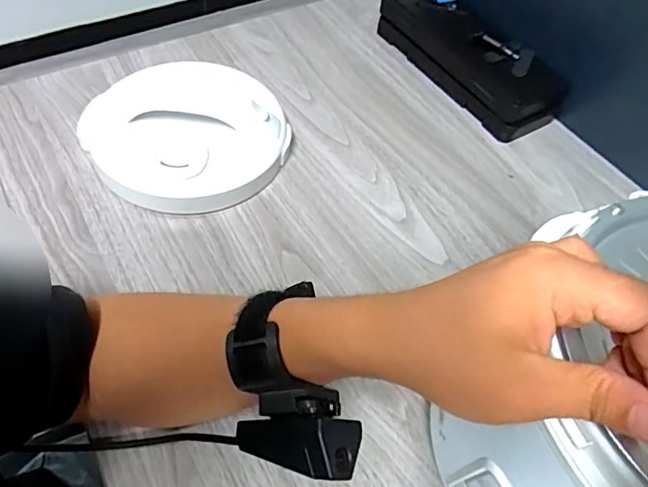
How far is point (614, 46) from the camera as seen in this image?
68.9cm

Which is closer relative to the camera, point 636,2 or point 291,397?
point 291,397

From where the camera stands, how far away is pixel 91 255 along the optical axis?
0.434 meters

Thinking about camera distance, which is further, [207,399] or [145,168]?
[145,168]

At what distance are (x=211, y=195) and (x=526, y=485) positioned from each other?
12.97 inches

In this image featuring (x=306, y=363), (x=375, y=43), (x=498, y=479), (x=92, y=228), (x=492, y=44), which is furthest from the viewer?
(x=375, y=43)

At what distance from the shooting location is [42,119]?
51.6 cm

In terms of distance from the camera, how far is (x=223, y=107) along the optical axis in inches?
19.09

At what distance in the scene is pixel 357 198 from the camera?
0.508 metres

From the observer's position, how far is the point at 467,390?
0.195 m

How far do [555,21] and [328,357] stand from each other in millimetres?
652

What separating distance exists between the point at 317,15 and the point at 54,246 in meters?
0.456

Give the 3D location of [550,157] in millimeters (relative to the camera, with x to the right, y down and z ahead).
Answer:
(250, -96, 571)

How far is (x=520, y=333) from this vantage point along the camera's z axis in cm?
19.0

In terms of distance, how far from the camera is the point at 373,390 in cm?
40.1

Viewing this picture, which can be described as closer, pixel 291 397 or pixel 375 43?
pixel 291 397

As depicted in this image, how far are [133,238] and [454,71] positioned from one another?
16.87 inches

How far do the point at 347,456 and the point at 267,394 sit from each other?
0.171 feet

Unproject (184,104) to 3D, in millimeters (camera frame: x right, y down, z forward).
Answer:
(-139, -138, 484)

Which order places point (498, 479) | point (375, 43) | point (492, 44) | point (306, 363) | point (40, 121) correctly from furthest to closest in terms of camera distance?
point (375, 43)
point (492, 44)
point (40, 121)
point (498, 479)
point (306, 363)

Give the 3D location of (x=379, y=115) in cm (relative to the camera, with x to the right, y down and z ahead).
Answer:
(6.3, -14.9, 58.0)

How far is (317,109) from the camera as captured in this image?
578 mm

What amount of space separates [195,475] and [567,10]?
70.7cm
